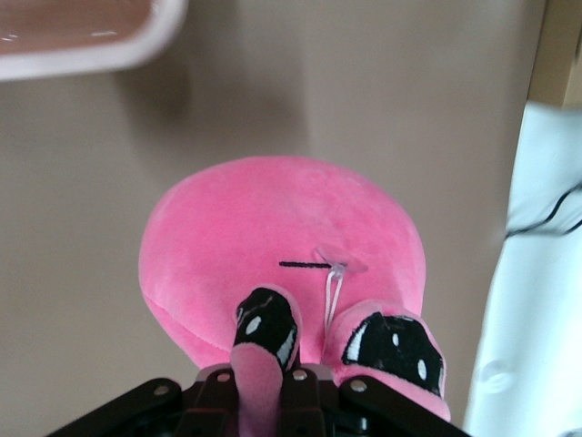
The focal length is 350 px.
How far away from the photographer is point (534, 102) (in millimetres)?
479

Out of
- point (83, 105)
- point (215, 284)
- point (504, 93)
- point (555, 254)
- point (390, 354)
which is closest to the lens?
point (390, 354)

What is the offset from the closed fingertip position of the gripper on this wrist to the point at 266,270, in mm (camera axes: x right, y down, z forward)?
(-1, -36, 1)

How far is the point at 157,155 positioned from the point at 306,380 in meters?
0.375

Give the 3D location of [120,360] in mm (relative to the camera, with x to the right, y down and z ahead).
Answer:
(-261, 213, 528)

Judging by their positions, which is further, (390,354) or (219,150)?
(219,150)

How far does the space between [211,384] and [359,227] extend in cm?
10.5

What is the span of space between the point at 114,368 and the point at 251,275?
49.0cm

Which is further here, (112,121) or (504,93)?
(504,93)

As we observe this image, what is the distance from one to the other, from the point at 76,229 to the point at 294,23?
0.362 m

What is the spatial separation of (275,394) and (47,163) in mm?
424

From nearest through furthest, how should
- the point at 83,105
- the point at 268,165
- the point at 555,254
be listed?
the point at 268,165
the point at 83,105
the point at 555,254

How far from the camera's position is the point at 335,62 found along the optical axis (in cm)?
42.1

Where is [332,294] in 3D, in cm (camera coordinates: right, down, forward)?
(1.8, 3.4, 16.1)

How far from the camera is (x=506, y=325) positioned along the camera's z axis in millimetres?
677

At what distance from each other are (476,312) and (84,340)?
0.654 m

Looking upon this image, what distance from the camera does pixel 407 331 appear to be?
143 millimetres

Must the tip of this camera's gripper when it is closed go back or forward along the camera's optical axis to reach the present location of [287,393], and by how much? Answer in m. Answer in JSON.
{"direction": "back", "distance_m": 0.059}

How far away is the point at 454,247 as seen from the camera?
57.1cm

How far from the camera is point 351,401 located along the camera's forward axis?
0.104m

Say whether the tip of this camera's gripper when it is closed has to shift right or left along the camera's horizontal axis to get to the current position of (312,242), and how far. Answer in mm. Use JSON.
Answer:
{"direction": "right", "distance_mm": 20}

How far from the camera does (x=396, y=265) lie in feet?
0.577

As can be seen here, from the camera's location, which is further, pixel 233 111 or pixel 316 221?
pixel 233 111

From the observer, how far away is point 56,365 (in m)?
0.509

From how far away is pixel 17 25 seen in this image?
13.28 inches

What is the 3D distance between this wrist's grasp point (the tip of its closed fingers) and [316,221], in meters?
0.065

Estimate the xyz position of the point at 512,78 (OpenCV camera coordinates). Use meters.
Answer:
(0.298, -0.192, 0.473)
